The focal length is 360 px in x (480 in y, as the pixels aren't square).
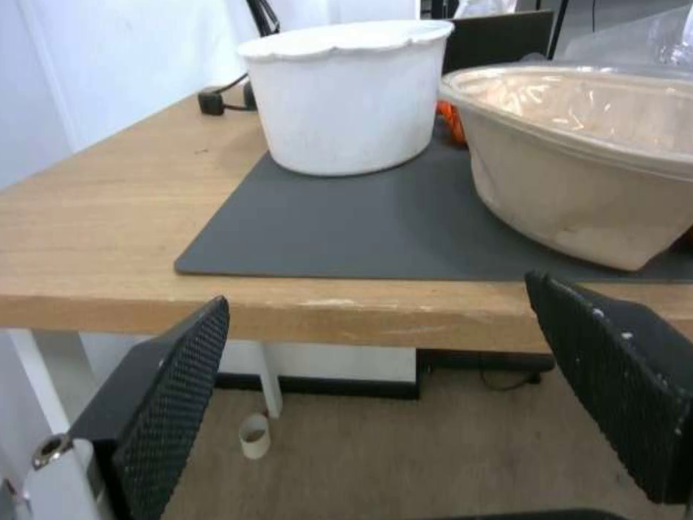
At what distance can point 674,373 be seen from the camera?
0.226 ft

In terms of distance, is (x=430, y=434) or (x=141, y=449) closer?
(x=141, y=449)

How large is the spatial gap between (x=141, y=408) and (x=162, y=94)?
0.926 meters

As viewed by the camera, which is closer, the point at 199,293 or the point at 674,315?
the point at 674,315

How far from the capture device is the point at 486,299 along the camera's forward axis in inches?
7.69

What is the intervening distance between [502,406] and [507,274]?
1021 mm

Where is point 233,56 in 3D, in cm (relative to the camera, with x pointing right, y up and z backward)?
(-25.1, 33.9, -79.3)

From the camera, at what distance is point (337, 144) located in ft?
1.063

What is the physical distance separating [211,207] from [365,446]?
833 millimetres

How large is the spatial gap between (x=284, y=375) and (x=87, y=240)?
88.8 centimetres

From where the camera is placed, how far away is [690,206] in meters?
0.160

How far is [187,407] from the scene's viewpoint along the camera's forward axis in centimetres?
9.1

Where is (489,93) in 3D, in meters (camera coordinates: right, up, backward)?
(0.112, 0.098, -0.282)

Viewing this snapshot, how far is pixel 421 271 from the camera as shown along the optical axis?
22.0cm

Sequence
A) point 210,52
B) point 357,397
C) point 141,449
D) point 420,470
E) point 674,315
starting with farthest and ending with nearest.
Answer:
point 357,397 → point 420,470 → point 210,52 → point 674,315 → point 141,449

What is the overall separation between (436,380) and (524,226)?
101.3 centimetres

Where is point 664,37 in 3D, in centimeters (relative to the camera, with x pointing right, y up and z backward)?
(34.8, 18.2, -39.3)

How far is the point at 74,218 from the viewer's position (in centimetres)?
34.4

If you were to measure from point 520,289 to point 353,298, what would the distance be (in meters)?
0.093

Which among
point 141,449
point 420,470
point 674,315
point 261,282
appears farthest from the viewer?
point 420,470

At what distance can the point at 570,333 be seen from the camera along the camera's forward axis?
0.315ft

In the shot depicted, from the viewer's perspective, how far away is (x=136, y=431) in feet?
0.233
